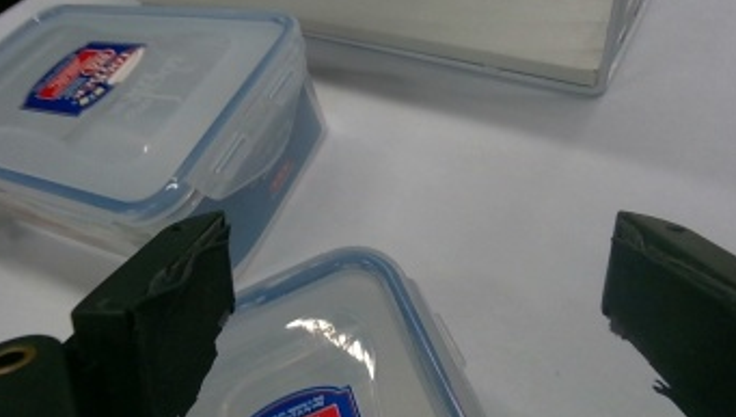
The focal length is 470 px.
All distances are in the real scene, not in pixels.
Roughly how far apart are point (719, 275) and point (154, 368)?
0.09 m

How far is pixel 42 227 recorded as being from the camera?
0.28 m

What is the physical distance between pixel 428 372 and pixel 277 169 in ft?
0.44

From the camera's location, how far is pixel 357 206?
23.0cm

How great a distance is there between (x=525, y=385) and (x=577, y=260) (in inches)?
2.18

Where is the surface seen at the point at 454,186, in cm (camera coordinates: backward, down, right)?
(-22.3, -1.0, 4.1)

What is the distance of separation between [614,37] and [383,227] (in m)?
0.14

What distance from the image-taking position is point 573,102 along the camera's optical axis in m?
0.24

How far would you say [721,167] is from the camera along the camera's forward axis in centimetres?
19.6

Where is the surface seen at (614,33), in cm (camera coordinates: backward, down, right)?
(-21.4, -8.1, 11.4)

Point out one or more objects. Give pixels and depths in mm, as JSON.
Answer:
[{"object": "large container", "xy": [115, 122], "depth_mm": 204}, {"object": "small container", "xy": [352, 394], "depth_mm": 126}]

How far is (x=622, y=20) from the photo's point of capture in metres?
0.22

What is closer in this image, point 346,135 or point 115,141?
point 115,141

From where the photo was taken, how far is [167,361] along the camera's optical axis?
0.237 ft

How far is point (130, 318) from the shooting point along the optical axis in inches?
2.56

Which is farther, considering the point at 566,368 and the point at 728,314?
the point at 566,368

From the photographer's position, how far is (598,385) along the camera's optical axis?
159 millimetres

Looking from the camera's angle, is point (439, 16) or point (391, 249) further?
point (439, 16)
